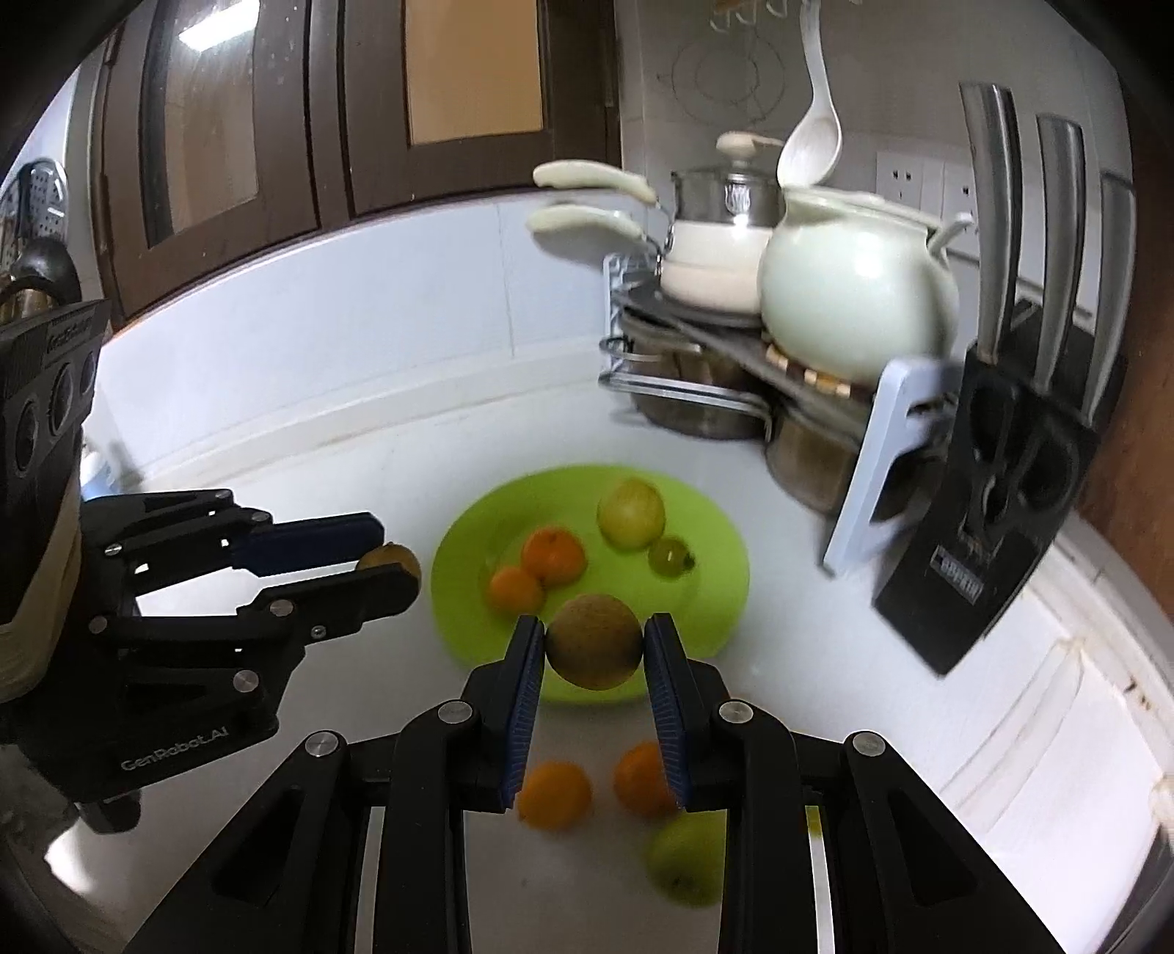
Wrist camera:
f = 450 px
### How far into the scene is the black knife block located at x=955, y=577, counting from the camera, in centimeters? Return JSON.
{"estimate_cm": 21.1}

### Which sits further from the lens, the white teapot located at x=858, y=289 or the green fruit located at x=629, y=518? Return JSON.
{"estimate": "green fruit"}

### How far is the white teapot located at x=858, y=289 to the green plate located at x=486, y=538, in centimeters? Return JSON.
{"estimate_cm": 31.3}

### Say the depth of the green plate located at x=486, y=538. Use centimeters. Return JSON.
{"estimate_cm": 34.2}

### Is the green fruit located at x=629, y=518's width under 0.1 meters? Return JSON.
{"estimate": true}

